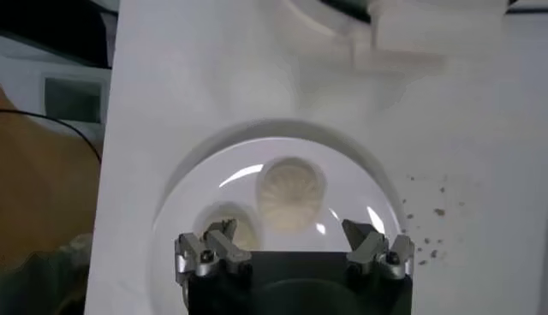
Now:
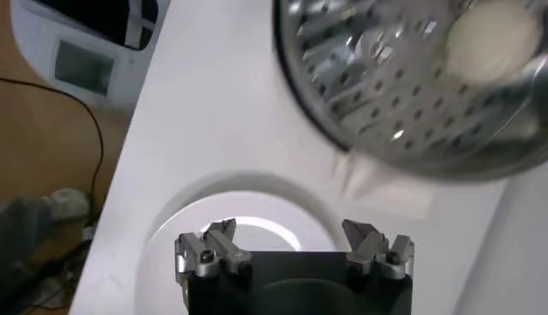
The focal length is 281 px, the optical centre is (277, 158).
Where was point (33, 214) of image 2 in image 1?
[52, 265]
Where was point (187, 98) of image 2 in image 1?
[164, 54]
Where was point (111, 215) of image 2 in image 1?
[106, 209]
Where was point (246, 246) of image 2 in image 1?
[270, 210]
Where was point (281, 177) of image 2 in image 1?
[292, 120]
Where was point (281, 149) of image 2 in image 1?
[284, 87]
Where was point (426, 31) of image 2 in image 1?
out of view
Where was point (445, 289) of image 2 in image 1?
[530, 214]
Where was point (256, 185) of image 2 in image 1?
[266, 135]
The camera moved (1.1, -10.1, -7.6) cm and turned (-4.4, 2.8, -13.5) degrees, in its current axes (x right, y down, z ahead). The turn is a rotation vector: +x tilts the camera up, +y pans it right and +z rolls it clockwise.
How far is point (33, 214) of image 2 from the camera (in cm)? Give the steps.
Match in image 1: (52, 265)
Lens distortion: small
With the camera's turn undone = (52, 265) rotated by (4.4, -2.8, 13.5) degrees = (16, 187)
Parallax in y = 187 − 214 = -27 px
Pixels from centre = 187 − 158 = 29 px
Depth = (focal length × move down − pixels from centre × move ahead) / parallax = (281 × (-10.1) − 29 × (-7.6)) / (-27) = (-2838.1 − (-220.4)) / (-27) = -2617.7 / (-27) = 97.0 cm
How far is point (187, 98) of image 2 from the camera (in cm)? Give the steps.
Match in image 1: (164, 54)
Lens distortion: small
With the camera's turn undone = (164, 54) rotated by (4.4, -2.8, 13.5) degrees = (175, 0)
Parallax in y = 0 − 98 = -98 px
Pixels from centre = 0 − 158 = -158 px
Depth = (focal length × move down − pixels from centre × move ahead) / parallax = (281 × (-10.1) − (-158) × (-7.6)) / (-98) = (-2838.1 − 1200.8) / (-98) = -4038.9 / (-98) = 41.2 cm
